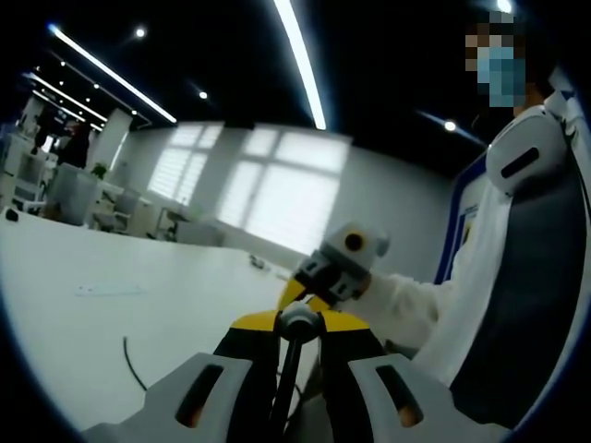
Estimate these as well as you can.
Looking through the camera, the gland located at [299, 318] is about 10.0 cm away.
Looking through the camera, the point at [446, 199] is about 207.7 cm away.
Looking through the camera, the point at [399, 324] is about 28.8 cm away.
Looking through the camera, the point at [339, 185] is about 243.0 cm away.
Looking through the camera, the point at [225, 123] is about 296.4 cm away.
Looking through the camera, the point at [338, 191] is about 242.2 cm away.
